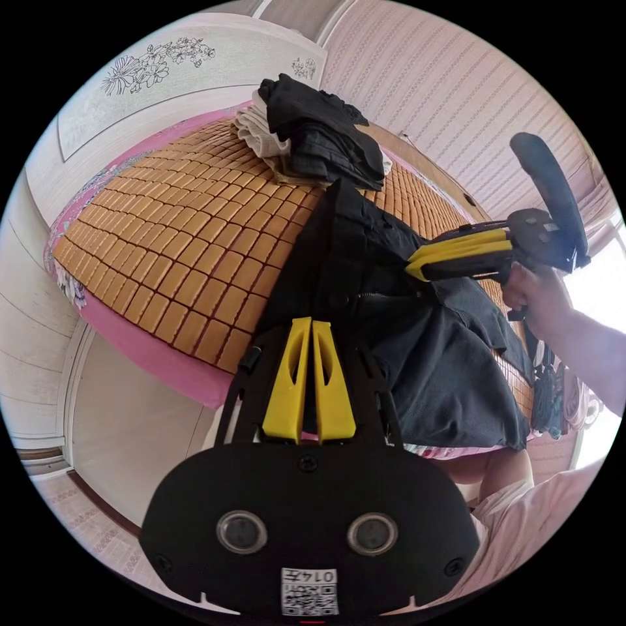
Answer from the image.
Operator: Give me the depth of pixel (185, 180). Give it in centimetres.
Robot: 21.5 centimetres.
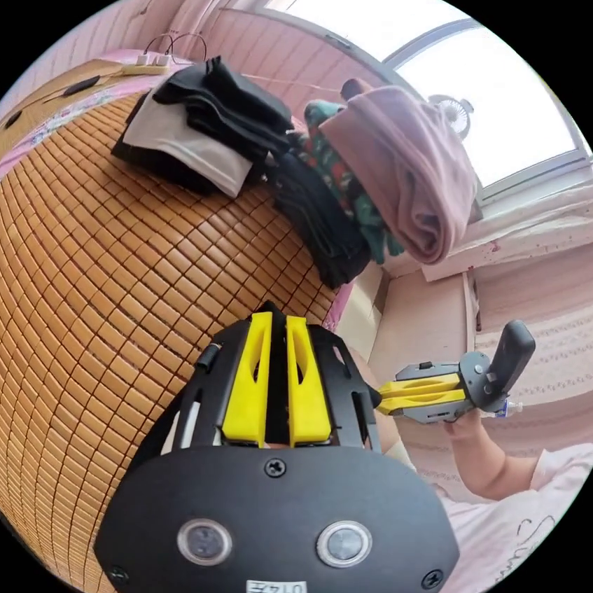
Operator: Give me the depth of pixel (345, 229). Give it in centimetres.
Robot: 38.3 centimetres.
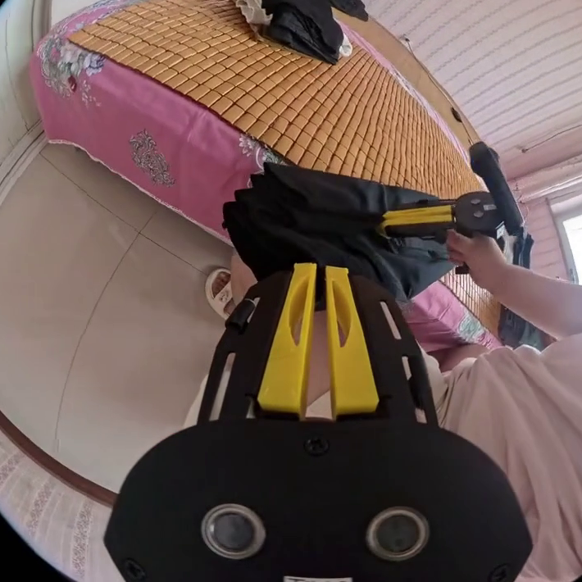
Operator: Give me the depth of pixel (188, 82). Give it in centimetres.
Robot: 27.1 centimetres.
